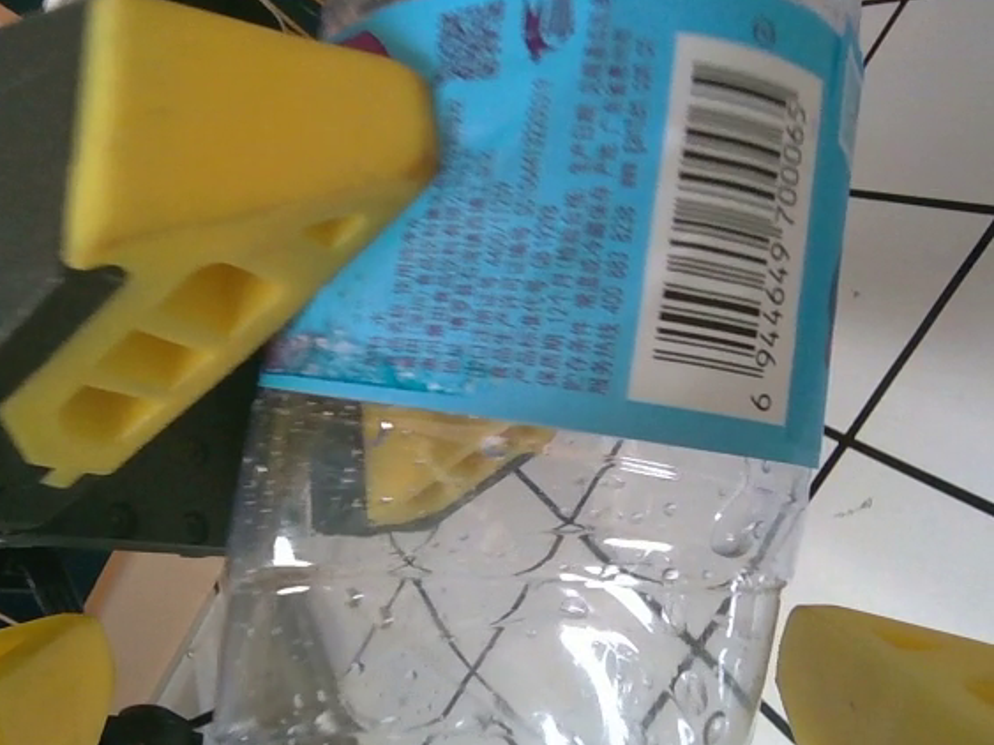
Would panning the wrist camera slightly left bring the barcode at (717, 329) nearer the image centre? No
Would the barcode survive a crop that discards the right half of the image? No
